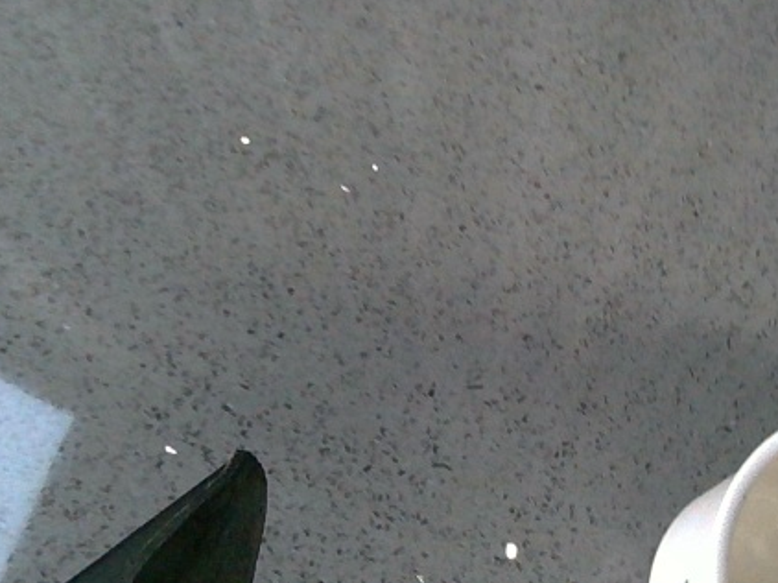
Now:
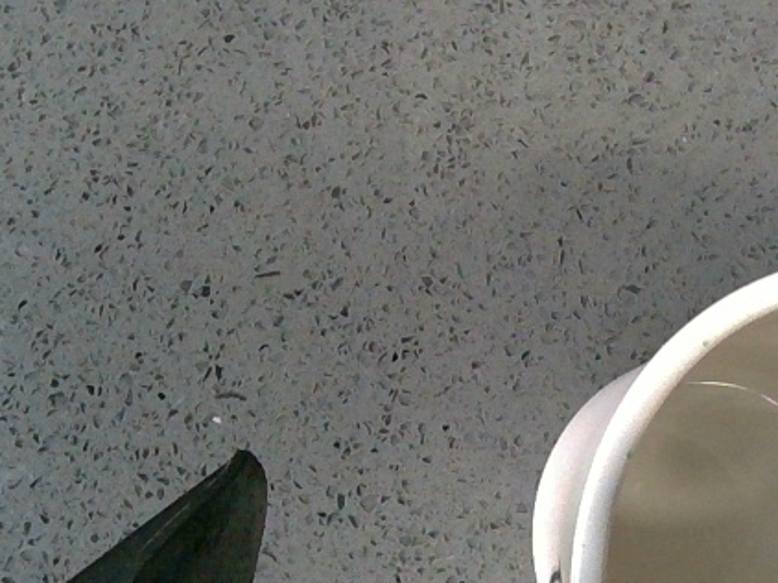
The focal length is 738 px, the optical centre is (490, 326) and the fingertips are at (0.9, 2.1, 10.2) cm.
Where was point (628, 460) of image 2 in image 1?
[732, 530]
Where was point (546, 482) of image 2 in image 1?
[661, 554]
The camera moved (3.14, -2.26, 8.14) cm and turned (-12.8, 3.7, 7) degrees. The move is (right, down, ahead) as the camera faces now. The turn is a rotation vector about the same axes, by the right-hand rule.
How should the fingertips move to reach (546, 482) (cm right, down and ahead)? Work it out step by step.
Same point in image 1: (661, 554)
Lens distortion: small
Without the rotation = (661, 554) rotated by (12.8, -3.7, -7) degrees = (621, 363)
Shift in y = 363 - 482 = -119 px
Pixels from centre = 363 - 326 = 37 px
Depth = (focal length * move down - pixels from centre * move ahead) / shift = (738 * (-2.26) - 37 * 8.14) / (-119) = (-1667.88 - 301.18) / (-119) = -1969.06 / (-119) = 16.5 cm
Right of the camera = (x - centre x) * depth / focal length = (546 - 490) * 16.5 / 738 = 1.3 cm
Down from the camera = (y - centre y) * depth / focal length = (482 - 326) * 16.5 / 738 = 3.5 cm
Offset = (right, down, depth) - fingertips = (1.3, 3.5, 16.5) - (0.9, 2.1, 10.2) = (0.4, 1.4, 6.3) cm
Between the fingers? no
